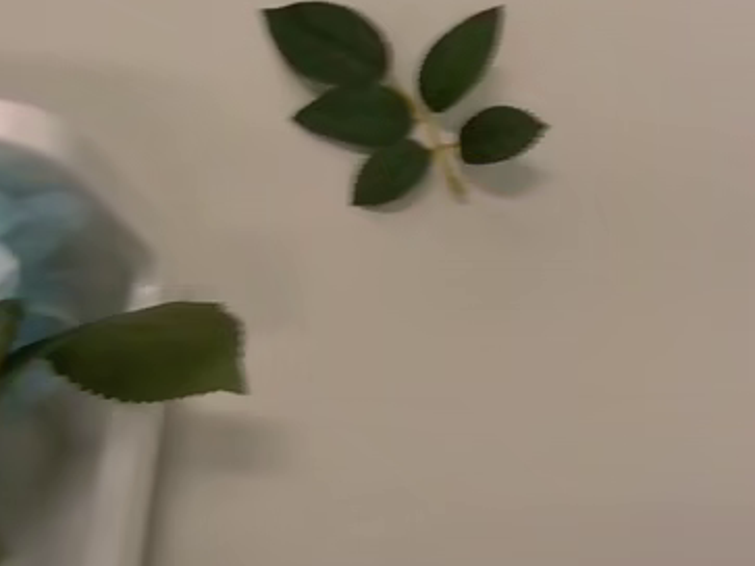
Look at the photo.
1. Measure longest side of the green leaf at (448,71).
2.4 in
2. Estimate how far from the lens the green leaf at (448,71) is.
16.6 in
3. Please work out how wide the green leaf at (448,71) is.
1.1 in
